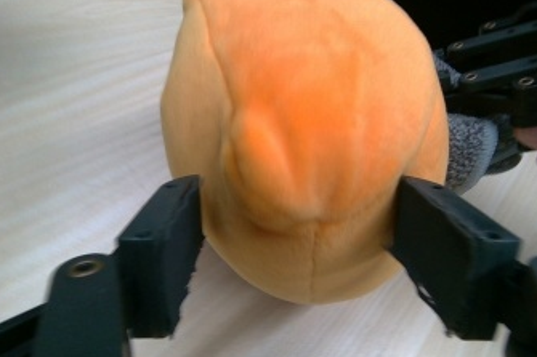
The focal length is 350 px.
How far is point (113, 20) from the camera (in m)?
0.272
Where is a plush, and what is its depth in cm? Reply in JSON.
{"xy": [305, 136], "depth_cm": 9.7}
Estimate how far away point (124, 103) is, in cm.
22.3
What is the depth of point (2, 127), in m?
0.185
